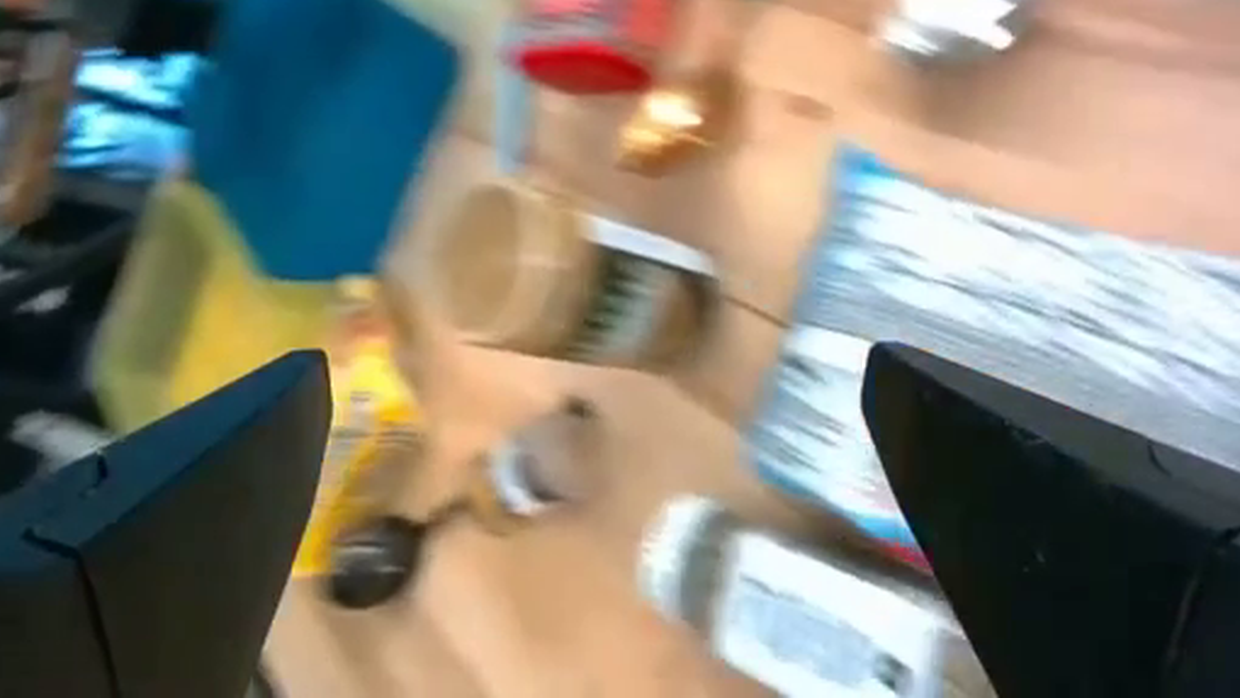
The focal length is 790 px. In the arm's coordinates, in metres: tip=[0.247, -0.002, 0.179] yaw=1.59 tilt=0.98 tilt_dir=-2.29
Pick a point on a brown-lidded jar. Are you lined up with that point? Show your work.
Brown-lidded jar: at (558, 285)
Spot straight below the gripper: (1054, 419)
Error right in the picture ≈ -0.105 m
Error up in the picture ≈ 0.042 m
Picture right, in the arm's axes = (cos(yaw), sin(yaw)) = (cos(1.59), sin(1.59)) = (-0.019, 1.000)
Picture up, in the arm's axes = (-sin(yaw), cos(yaw)) = (-1.000, -0.019)
Move = error right × picture right + error up × picture up = -0.105 × (-0.019, 1.000) + 0.042 × (-1.000, -0.019) = (-0.040, -0.106) m
Goal = tip + move = (0.247, -0.002) + (-0.040, -0.106) = (0.207, -0.108) m
Distance to move = √((-0.040)² + (-0.106)²) = 0.113 m
Lined up (within 0.02 m)? 0.113 ≥ 0.02, so no
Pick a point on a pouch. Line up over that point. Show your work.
Pouch: at (1032, 349)
Spot straight below the gripper: (1054, 419)
Error right in the picture ≈ 0.009 m, after correcting for the viewing angle (in raw pixels, the point is left of the landing spot)
Error up in the picture ≈ 0.017 m
Picture right, in the arm's axes = (cos(yaw), sin(yaw)) = (cos(1.59), sin(1.59)) = (-0.019, 1.000)
Picture up, in the arm's axes = (-sin(yaw), cos(yaw)) = (-1.000, -0.019)
Move = error right × picture right + error up × picture up = 0.009 × (-0.019, 1.000) + 0.017 × (-1.000, -0.019) = (-0.017, 0.009) m
Goal = tip + move = (0.247, -0.002) + (-0.017, 0.009) = (0.230, 0.007) m
Distance to move = √((-0.017)² + 0.009²) = 0.019 m
Lined up before the move (within 0.02 m)? 0.019 < 0.02, so yes
